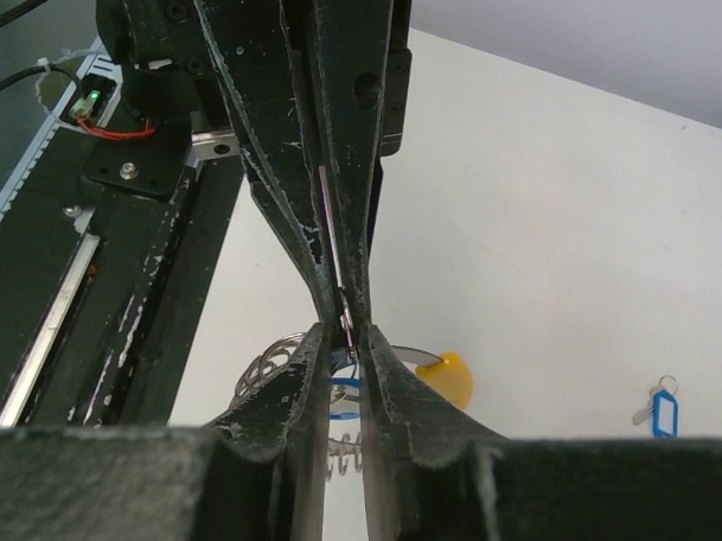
Straight-line distance, gripper fingertips to the small key at x=644, y=413? Answer in inches. Answer in JSON. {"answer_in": 15.6}
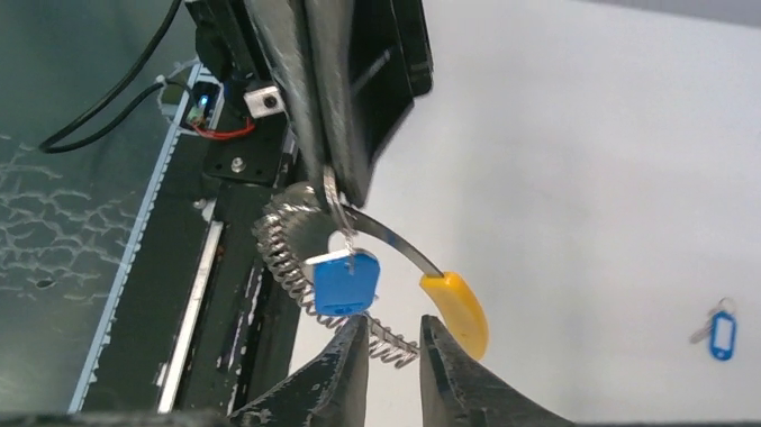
Straight-line distance, gripper fingertips to the blue tag at x=723, y=320? Answer in inches. Answer in JSON. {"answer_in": 17.5}
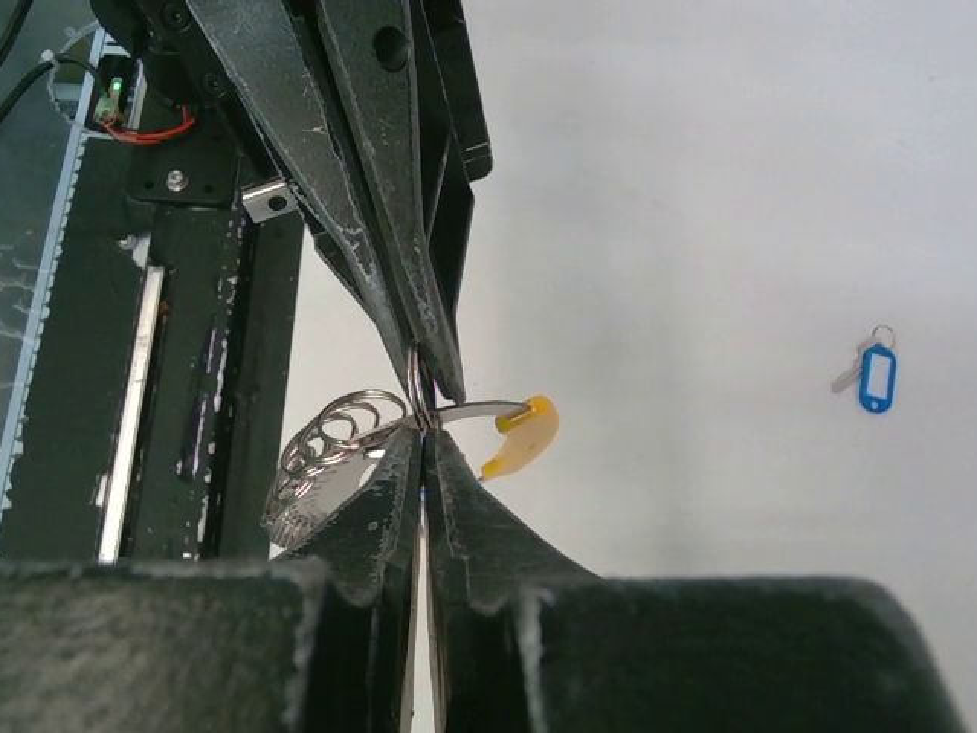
Straight-line distance, gripper fingertips to the blue tag at x=875, y=359? Answer in inches. Answer in JSON. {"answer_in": 16.9}
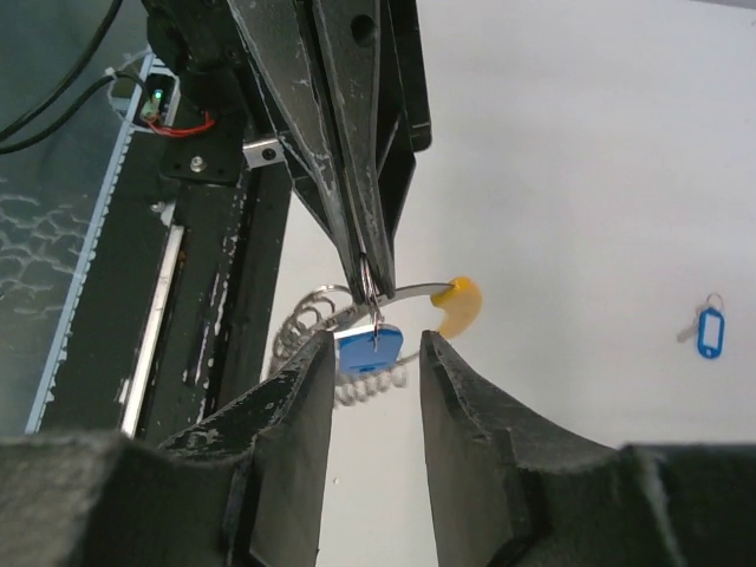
Straight-line distance, gripper fingertips to the blue tag at x=710, y=319? Answer in inches. Answer in JSON. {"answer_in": 17.4}
